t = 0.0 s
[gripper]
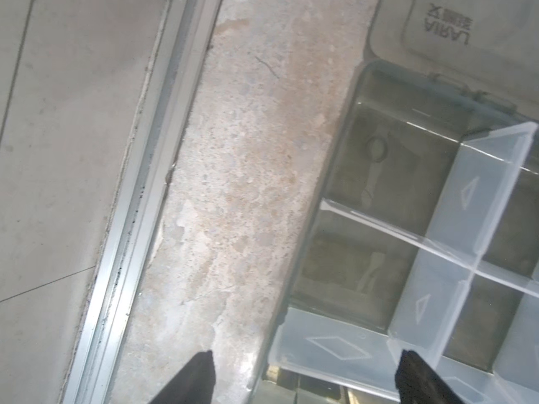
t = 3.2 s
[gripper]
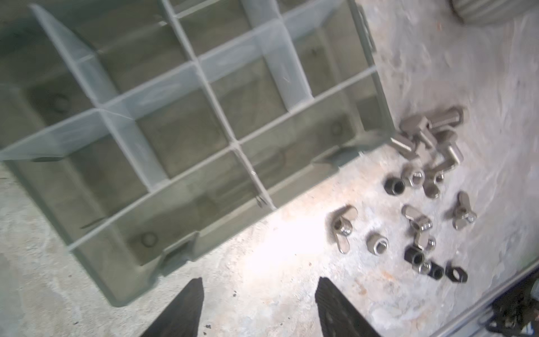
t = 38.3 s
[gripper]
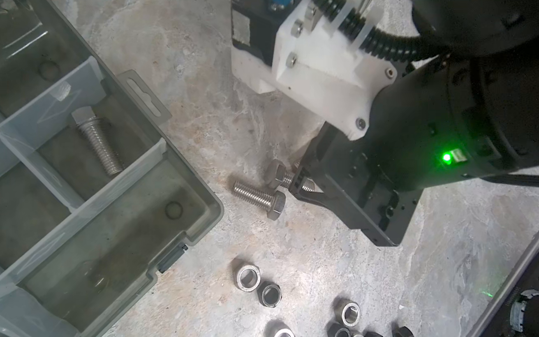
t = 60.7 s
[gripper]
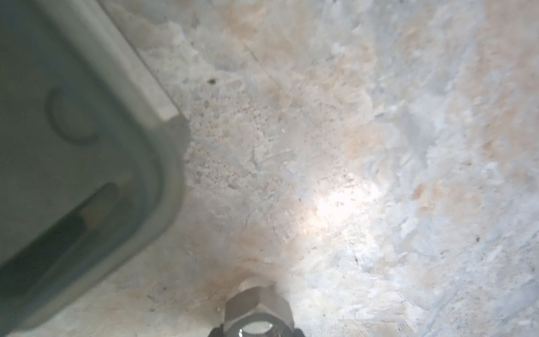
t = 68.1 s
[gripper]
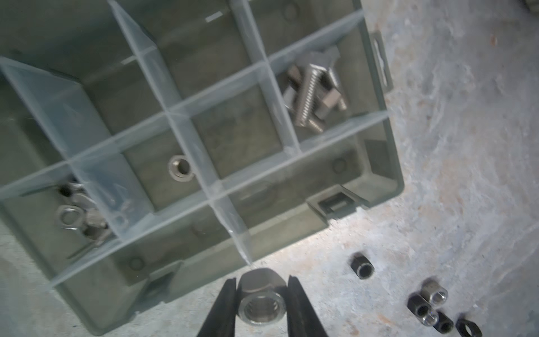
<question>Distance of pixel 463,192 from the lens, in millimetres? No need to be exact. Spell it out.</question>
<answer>two hundred twenty-seven millimetres</answer>
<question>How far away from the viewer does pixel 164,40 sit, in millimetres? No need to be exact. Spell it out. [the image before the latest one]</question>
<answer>sixty-eight millimetres</answer>
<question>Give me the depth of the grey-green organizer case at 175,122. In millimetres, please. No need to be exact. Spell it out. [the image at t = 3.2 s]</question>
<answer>one hundred ninety-two millimetres</answer>
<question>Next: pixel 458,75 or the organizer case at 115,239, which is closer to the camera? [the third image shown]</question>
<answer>pixel 458,75</answer>
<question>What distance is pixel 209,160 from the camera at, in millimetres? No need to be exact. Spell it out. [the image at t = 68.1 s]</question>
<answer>one hundred seventy-nine millimetres</answer>
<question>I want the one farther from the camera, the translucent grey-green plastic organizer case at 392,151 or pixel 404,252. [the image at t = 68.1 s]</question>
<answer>pixel 404,252</answer>
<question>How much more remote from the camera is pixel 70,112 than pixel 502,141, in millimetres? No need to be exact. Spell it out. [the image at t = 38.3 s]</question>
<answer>eighty millimetres</answer>
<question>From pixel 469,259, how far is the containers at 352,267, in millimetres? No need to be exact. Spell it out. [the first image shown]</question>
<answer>seventy-two millimetres</answer>
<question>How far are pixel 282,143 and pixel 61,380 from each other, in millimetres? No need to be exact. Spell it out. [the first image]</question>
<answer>two hundred fifty-two millimetres</answer>
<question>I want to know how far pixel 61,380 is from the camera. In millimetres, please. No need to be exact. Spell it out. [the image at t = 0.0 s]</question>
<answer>two hundred fifty millimetres</answer>
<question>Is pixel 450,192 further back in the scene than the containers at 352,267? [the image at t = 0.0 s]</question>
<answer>no</answer>
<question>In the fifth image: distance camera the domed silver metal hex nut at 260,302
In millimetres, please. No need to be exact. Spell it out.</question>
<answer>eighty-eight millimetres</answer>
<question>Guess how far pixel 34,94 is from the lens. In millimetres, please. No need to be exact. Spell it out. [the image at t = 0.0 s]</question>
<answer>one hundred forty-four millimetres</answer>
